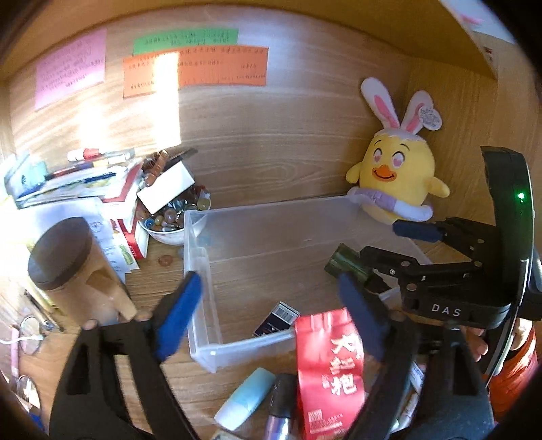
straight-line distance the blue box at column 276, row 318 to the point at column 111, row 139 - 0.330 m
Euclidean the point at column 394, row 101–the point at column 153, row 241 - 0.538 m
the blue box at column 276, row 318 z distance from camera - 0.201 m
the point at column 148, row 245 distance from lens - 0.279 m
nearer of the point at column 111, row 139 and the point at column 394, row 101 - the point at column 111, row 139
the point at column 148, row 255 observed depth - 0.266 m
